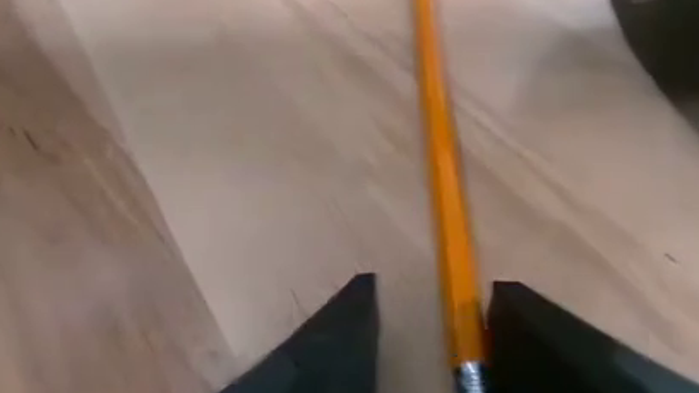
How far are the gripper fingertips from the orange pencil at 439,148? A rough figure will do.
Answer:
0.03 m
